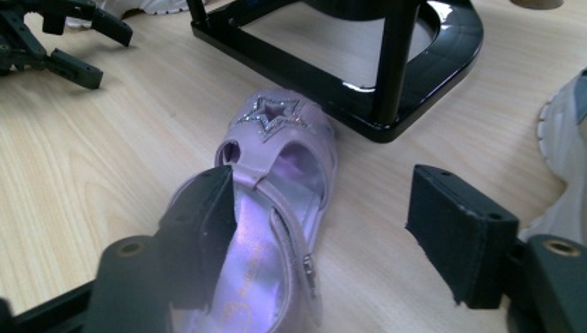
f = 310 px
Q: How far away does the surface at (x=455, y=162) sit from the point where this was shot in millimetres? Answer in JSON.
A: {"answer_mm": 198}
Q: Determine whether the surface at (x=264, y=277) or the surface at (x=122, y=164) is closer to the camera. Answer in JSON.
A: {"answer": "surface at (x=264, y=277)"}
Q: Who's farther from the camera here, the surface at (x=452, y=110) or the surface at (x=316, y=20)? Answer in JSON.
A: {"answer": "surface at (x=316, y=20)"}
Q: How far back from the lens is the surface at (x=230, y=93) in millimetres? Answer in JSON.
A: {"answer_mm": 269}
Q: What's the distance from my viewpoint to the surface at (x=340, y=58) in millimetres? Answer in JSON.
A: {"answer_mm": 286}
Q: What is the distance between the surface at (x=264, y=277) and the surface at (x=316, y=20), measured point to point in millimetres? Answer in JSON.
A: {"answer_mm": 290}
